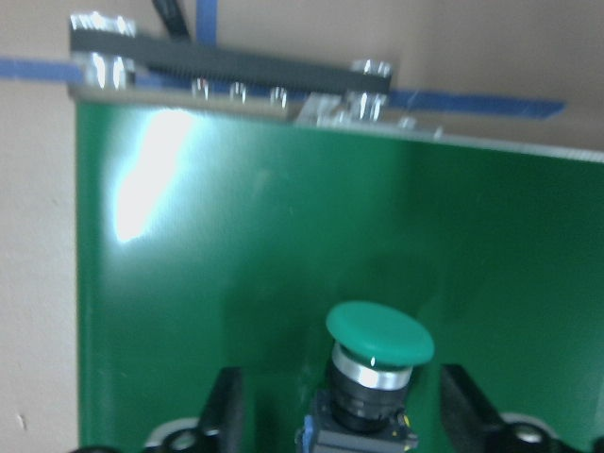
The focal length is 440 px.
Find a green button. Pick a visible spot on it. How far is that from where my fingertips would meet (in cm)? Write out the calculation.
Where the fingertips would meet: at (338, 385), depth ≈ 16.0 cm
Green button: at (374, 330), depth ≈ 15.0 cm
Ahead = object depth - fingertip depth = 15.0 - 16.0 = -1.0 cm
Right of the fingertips ≈ 1.1 cm
Down from the fingertips ≈ -2.2 cm
Straight-line distance = √(ahead² + right² + down²) = √((-1.0)² + 1.1² + (-2.2)²) = 2.7 cm
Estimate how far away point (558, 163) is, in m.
0.162
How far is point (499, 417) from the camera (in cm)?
11.5
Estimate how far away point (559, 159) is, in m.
0.161
